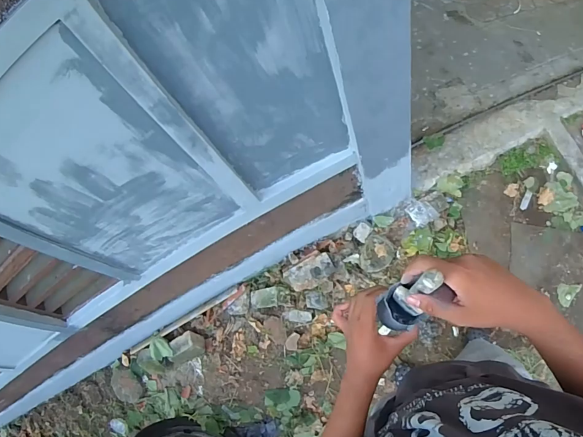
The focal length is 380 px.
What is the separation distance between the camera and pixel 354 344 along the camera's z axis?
0.518 metres

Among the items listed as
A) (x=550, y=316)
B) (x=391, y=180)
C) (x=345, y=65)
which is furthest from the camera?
(x=391, y=180)

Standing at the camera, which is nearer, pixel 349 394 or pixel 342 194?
pixel 349 394

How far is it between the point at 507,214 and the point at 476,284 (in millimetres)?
1351

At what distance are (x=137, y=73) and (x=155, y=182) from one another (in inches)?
12.87

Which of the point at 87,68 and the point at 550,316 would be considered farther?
the point at 87,68

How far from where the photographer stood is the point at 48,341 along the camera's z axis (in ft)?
3.868

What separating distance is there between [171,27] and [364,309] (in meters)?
0.549

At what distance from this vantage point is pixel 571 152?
1.405 meters

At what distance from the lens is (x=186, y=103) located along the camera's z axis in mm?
710

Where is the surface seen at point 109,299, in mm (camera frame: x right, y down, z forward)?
(-661, 267, 1207)

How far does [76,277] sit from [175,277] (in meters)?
0.402

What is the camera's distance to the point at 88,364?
1577 millimetres

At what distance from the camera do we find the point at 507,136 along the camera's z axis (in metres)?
1.509

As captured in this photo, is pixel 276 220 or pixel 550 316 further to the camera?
pixel 276 220

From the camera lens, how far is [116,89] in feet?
1.939

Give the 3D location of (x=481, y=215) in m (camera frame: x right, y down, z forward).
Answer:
(0.813, -0.020, 1.478)

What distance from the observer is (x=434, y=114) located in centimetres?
164.7

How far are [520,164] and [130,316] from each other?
1828 mm

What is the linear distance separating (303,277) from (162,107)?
0.973m

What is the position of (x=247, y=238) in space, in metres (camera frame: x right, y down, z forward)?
(-0.154, 0.067, 1.317)

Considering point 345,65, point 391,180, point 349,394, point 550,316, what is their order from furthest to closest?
point 391,180 > point 345,65 > point 349,394 > point 550,316

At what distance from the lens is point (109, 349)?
5.160 feet
